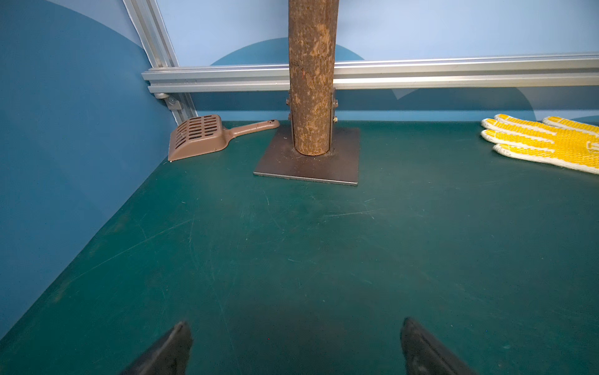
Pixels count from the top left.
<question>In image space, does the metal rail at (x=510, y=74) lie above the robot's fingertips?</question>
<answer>yes</answer>
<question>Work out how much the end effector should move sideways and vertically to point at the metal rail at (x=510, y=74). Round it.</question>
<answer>right 12 in, then up 4 in</answer>
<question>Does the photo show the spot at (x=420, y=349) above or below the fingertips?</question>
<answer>below</answer>
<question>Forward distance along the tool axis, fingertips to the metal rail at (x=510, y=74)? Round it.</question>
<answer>11 in</answer>
